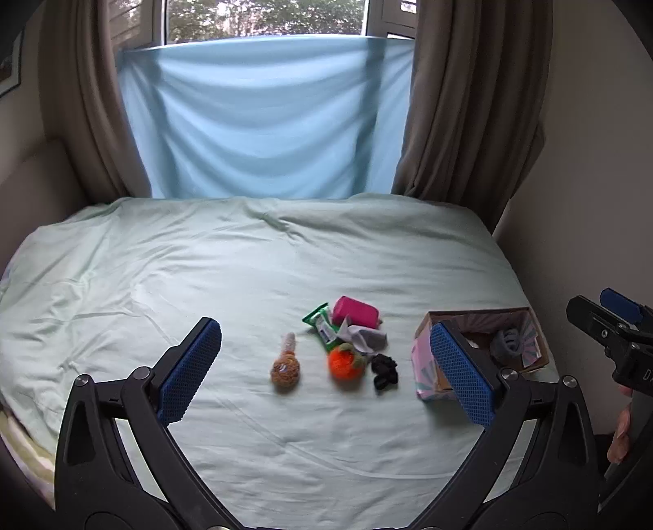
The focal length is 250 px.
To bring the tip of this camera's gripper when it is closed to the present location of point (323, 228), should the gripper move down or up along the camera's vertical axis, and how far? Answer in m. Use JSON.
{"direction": "up", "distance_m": 0.107}

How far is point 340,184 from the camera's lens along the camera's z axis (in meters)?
1.138

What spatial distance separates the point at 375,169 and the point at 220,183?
72.4cm

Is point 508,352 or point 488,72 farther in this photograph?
point 488,72

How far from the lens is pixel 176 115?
2.687 feet

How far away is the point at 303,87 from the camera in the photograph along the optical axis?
0.817m

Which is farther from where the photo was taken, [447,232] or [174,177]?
[174,177]

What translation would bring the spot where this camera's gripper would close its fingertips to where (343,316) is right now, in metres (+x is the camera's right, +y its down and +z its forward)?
(0.036, 0.106, 0.403)

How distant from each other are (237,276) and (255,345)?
0.693 feet

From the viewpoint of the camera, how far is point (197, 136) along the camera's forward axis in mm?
907

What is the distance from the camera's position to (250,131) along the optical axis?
925 millimetres

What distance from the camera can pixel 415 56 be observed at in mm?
606

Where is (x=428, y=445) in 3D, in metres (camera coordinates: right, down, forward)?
(0.205, 0.393, 0.366)

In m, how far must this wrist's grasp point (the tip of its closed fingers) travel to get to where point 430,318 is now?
0.421

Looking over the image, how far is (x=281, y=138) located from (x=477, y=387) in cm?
106.2

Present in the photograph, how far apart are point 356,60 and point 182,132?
0.785 m

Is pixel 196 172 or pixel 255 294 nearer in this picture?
pixel 255 294

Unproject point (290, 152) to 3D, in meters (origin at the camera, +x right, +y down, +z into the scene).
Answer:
(-0.155, -0.424, 1.005)

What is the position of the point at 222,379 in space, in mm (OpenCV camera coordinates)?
(-222, 271, 451)

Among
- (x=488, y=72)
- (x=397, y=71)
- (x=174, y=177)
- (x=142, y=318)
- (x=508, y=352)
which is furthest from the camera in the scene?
(x=174, y=177)

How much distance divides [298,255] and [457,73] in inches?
30.33

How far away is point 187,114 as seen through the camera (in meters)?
0.827

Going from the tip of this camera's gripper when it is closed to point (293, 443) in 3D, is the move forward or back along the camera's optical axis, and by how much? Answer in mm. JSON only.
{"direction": "forward", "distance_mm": 242}

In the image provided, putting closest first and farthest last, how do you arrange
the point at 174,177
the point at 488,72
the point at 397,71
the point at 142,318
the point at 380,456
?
the point at 380,456
the point at 142,318
the point at 488,72
the point at 397,71
the point at 174,177

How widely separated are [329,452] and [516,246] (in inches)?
40.30

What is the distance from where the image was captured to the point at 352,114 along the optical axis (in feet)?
2.966

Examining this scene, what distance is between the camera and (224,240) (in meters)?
0.740
